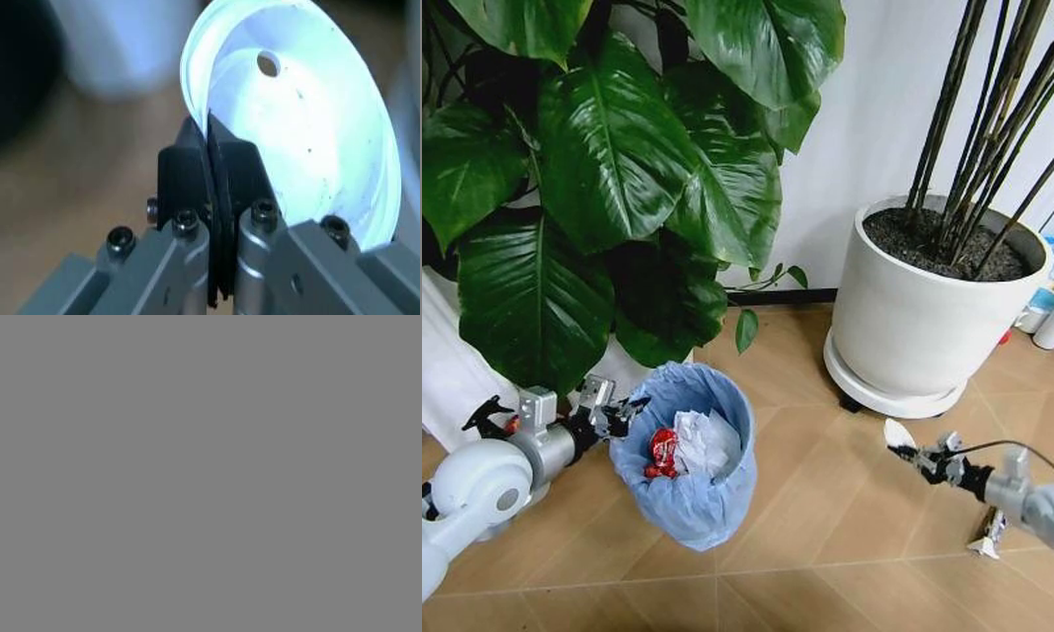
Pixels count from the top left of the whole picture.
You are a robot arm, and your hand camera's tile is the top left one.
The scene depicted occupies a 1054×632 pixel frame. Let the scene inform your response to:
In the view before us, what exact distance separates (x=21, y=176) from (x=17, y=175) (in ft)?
0.038

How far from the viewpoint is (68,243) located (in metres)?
0.449

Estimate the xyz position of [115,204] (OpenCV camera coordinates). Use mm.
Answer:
(-148, 55, 482)

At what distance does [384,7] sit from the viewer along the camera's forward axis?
0.705 metres

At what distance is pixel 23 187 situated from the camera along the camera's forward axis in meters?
0.525

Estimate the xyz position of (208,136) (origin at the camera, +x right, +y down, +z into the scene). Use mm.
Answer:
(-1, -7, 130)

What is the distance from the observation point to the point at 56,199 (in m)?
0.500

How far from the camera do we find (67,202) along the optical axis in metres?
0.493

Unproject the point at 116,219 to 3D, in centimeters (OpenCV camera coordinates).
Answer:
(-14.0, 6.9, 46.7)

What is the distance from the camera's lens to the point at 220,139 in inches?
4.75

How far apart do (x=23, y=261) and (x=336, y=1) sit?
74.4 centimetres

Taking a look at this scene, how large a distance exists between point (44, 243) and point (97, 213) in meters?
0.085

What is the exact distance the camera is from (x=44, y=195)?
0.508m

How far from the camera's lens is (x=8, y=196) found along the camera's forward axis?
20.33 inches

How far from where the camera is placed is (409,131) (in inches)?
13.69
